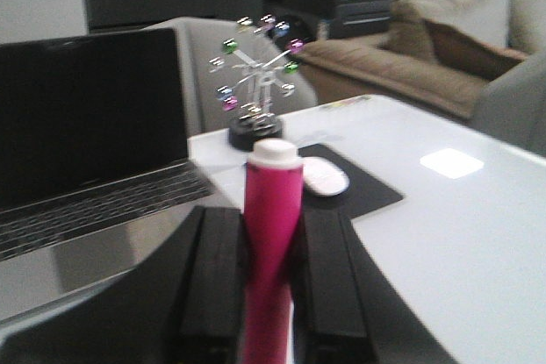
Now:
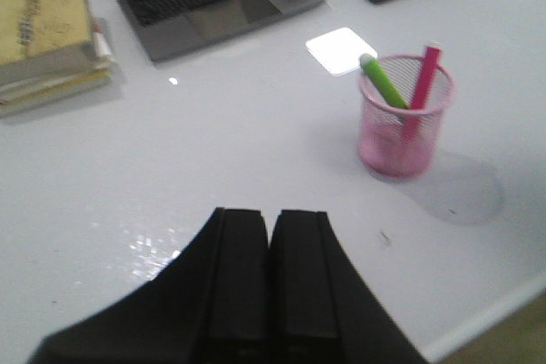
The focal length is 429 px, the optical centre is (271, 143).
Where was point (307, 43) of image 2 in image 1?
hidden
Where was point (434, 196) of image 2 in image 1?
out of view
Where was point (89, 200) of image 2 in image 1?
out of view
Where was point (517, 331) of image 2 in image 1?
out of view
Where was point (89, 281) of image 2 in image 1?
out of view
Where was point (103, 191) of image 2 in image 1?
out of view
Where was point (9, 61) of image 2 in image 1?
out of view
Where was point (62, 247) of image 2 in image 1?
out of view
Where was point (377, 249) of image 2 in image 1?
out of view
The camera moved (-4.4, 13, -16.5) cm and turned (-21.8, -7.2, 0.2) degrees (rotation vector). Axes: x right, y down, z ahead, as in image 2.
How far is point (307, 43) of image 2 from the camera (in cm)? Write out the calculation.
In image 1: hidden, so can't triangulate
Depth by eye: about 64.5 cm
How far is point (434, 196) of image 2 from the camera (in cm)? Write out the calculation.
In image 1: out of view, so can't triangulate
Depth by eye: about 44.3 cm
